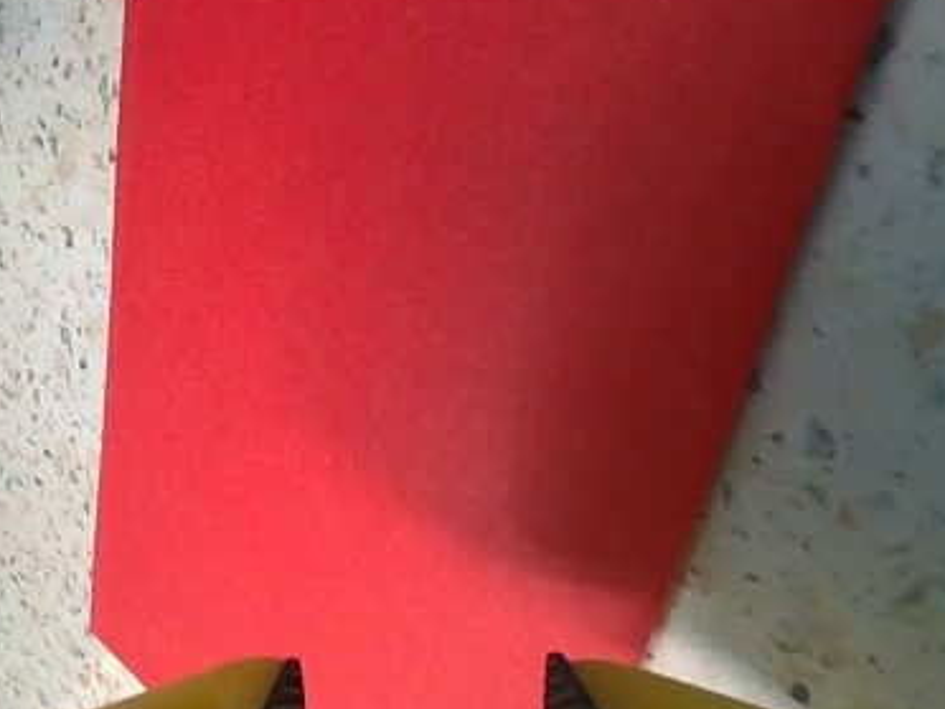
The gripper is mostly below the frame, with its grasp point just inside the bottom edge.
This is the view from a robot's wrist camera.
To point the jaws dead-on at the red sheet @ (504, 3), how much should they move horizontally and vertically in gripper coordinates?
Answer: right by 0.8 cm, then up by 5.9 cm
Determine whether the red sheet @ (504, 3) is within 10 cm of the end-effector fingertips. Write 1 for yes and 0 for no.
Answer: 1
